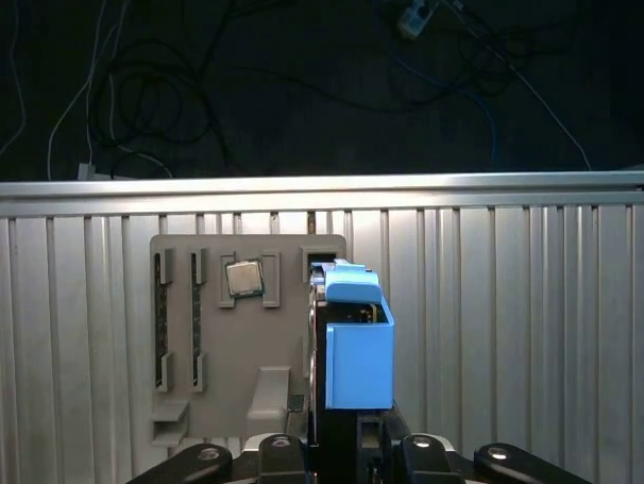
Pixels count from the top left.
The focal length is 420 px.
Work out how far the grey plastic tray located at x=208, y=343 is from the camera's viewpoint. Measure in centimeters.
Close to 44 centimeters.
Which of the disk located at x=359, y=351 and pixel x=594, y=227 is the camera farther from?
Pixel x=594, y=227 lies farther out.
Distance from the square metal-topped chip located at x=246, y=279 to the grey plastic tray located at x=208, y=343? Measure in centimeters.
Estimated: 8 centimeters.
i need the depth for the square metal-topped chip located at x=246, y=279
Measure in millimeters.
Depth: 434 millimeters.
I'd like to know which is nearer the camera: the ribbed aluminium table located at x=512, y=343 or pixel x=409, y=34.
That's the ribbed aluminium table located at x=512, y=343.
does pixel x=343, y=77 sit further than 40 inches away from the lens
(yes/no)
Yes.
